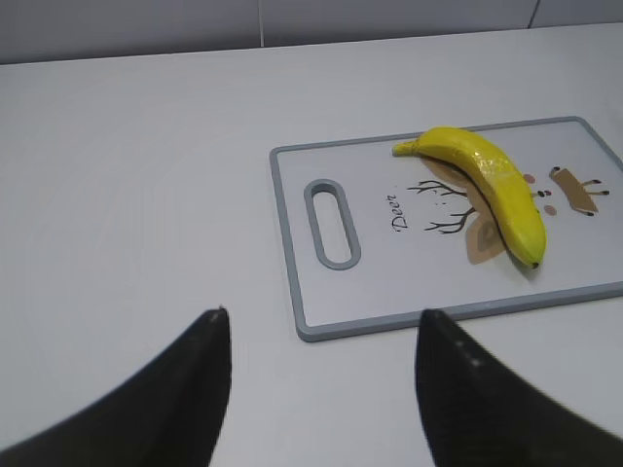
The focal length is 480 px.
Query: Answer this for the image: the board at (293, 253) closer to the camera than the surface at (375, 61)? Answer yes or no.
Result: yes
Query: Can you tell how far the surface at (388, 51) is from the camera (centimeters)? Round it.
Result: The depth of the surface at (388, 51) is 65 cm.
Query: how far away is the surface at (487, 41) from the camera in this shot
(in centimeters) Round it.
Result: The surface at (487, 41) has a depth from the camera of 66 cm.
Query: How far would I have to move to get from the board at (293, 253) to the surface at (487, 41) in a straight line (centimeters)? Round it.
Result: The real-world distance between the board at (293, 253) and the surface at (487, 41) is approximately 44 cm.
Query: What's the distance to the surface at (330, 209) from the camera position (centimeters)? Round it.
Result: From where the picture was taken, the surface at (330, 209) is about 46 cm away.
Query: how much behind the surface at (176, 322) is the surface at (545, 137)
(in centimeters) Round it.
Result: The range offset of the surface at (545, 137) beyond the surface at (176, 322) is 14 cm.
